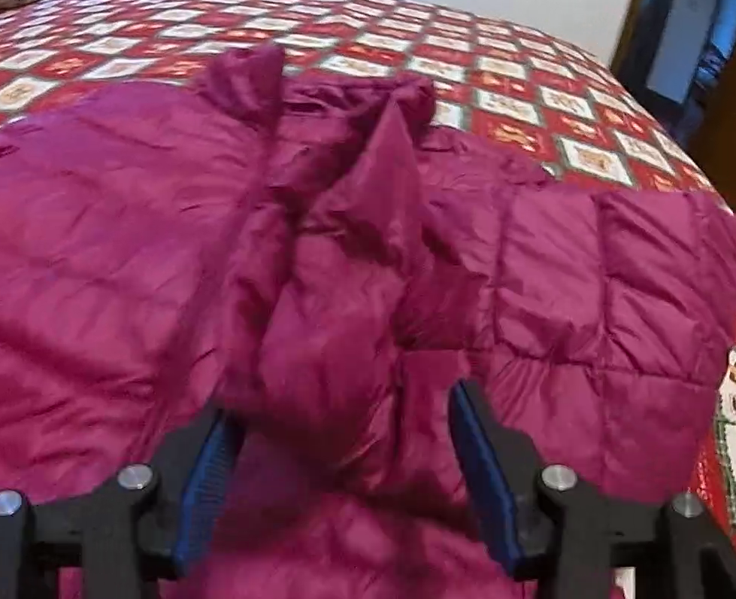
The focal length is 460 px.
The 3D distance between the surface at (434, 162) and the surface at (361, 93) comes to 11.2 centimetres.
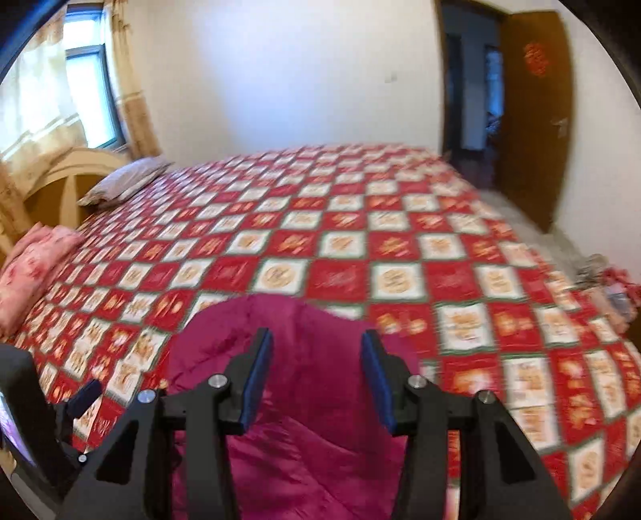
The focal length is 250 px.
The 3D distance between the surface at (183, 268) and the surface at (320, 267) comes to 29.1 centimetres.
